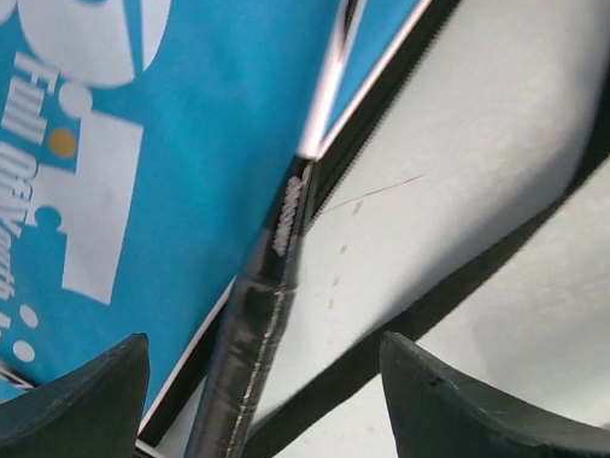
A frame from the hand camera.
If the camera panned right, would the blue cover at pixel (106, 139)'s distance from the centre of the view grow?
[A] yes
[B] no

A

Does the part of the blue cover at pixel (106, 139) lie within pixel columns 0 to width / 2?
[A] yes
[B] no

A

